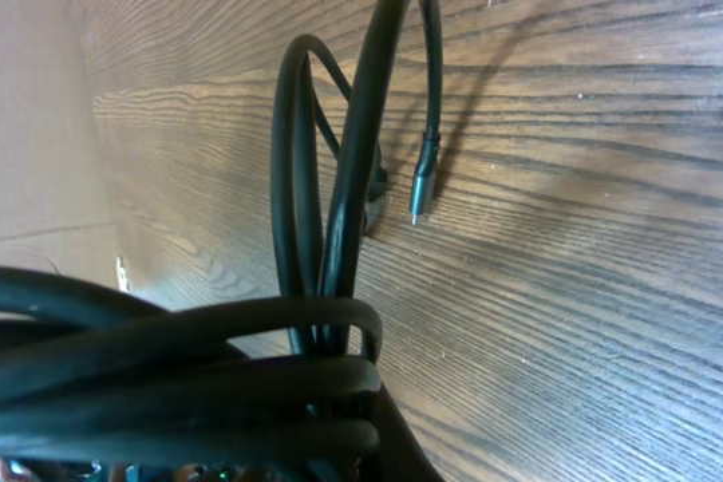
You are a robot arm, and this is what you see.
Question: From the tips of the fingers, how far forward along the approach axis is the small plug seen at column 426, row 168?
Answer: approximately 0.105m

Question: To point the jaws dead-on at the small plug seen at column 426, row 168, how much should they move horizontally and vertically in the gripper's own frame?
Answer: 0.029m right and 0.023m up

